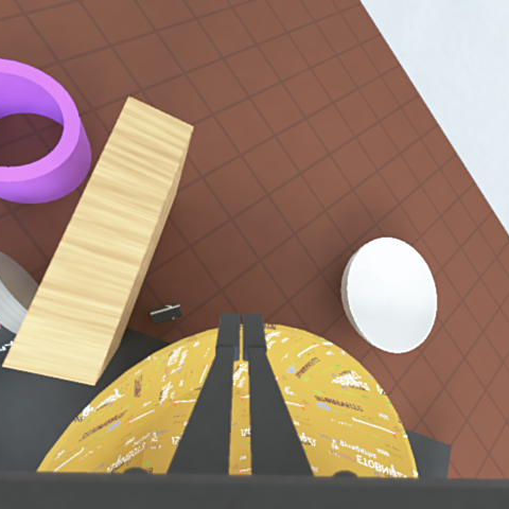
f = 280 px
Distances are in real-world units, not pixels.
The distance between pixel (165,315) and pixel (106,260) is 3.2 in.
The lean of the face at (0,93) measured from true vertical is 0°.
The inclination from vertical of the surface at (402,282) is 45°.
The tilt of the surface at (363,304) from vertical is 90°.
